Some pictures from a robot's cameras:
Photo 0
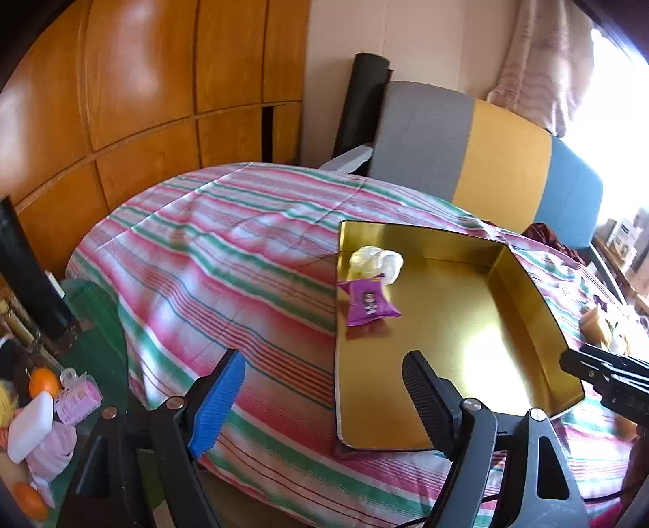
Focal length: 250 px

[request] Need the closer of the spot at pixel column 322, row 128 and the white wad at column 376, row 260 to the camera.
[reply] the white wad at column 376, row 260
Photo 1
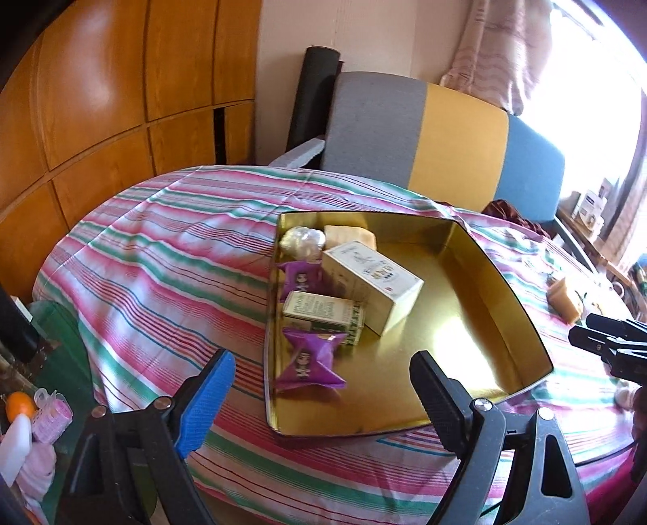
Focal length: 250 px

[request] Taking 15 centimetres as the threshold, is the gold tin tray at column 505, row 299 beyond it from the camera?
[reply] yes
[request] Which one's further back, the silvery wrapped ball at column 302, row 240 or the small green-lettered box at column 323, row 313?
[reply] the silvery wrapped ball
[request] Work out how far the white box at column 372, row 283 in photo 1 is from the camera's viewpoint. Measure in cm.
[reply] 22.8 centimetres
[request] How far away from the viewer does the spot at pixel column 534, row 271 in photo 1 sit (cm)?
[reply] 37.3 centimetres
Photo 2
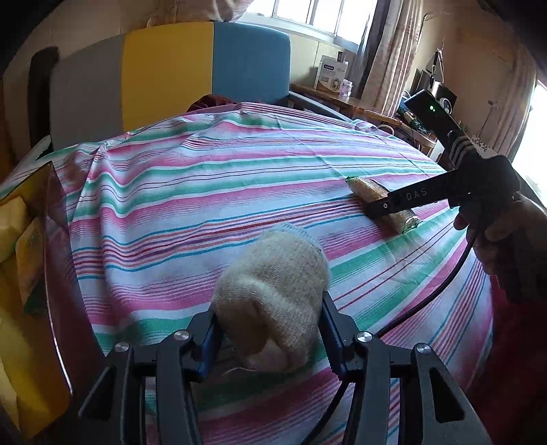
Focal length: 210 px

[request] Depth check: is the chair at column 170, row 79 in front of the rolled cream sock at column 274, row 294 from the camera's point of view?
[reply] no
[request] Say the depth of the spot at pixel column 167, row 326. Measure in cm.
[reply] 10.3 centimetres
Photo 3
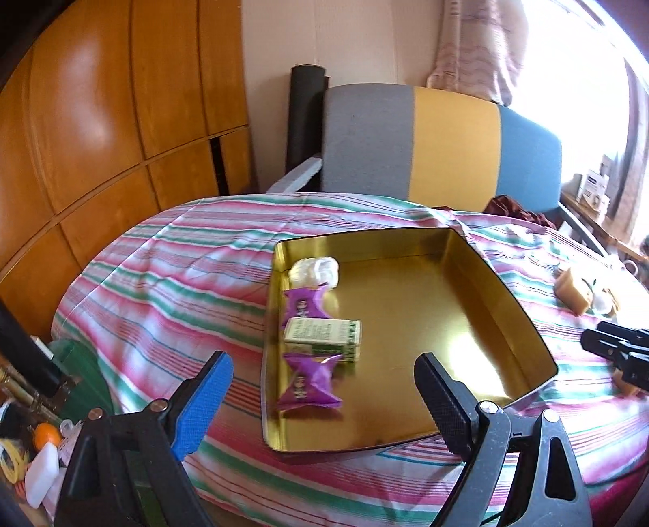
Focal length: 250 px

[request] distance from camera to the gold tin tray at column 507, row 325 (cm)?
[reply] 24.3 centimetres
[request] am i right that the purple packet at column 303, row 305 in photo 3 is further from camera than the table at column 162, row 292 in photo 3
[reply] no
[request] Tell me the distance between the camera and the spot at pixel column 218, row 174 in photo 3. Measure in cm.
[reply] 106.0 centimetres
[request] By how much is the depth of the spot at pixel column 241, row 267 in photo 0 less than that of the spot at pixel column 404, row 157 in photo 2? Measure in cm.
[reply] 13.5 centimetres
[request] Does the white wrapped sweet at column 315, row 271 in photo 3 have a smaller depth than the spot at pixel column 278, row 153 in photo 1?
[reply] yes
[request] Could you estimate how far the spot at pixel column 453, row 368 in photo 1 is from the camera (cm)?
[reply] 22.3 centimetres
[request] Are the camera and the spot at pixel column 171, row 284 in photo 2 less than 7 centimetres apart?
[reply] no
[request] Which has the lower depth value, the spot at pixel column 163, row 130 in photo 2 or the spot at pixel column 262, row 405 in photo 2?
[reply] the spot at pixel column 262, row 405 in photo 2
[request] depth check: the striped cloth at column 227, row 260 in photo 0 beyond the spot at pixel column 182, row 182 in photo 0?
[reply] no
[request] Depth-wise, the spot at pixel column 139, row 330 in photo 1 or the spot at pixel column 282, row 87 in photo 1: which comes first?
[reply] the spot at pixel column 139, row 330 in photo 1
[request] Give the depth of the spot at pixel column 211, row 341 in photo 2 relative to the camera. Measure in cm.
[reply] 7.9 centimetres
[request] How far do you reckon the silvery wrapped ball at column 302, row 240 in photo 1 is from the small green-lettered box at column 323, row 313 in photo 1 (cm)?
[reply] 11.6 centimetres
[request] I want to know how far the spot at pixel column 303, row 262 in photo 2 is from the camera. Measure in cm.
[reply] 10.2 centimetres
